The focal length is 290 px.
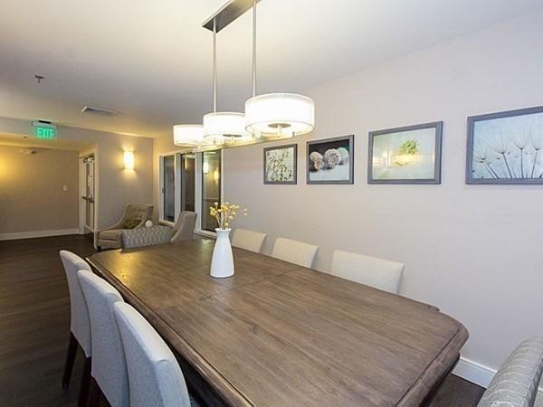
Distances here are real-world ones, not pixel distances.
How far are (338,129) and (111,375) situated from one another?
255 cm

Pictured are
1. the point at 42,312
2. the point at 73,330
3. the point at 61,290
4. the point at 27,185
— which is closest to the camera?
the point at 73,330

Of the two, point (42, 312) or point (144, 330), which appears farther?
point (42, 312)

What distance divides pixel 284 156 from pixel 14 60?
2637 millimetres

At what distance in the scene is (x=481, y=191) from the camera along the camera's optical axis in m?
1.95

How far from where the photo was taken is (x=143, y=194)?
6230 millimetres

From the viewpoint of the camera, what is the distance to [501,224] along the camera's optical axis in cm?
189

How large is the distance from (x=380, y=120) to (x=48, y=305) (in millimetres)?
3867

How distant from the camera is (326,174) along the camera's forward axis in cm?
294

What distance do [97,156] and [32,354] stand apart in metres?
4.21

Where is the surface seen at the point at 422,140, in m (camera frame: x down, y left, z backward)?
(-0.49, -1.17, -2.22)

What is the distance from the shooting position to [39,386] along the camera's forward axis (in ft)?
6.17

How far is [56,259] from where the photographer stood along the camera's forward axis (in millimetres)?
4895

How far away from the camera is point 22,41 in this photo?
213 cm

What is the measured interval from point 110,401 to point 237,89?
2.91 metres

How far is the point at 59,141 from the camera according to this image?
540cm

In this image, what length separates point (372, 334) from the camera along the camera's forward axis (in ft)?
3.78

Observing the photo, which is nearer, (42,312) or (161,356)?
(161,356)

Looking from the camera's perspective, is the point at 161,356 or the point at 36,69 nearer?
the point at 161,356

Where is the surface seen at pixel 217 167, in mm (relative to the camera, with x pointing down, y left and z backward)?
(-591, 890, -4727)

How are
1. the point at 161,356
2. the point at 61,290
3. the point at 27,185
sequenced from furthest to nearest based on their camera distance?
the point at 27,185, the point at 61,290, the point at 161,356

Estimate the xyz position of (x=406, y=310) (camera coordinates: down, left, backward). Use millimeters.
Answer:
(512, -646, -1364)

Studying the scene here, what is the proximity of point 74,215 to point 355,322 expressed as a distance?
8.16 metres
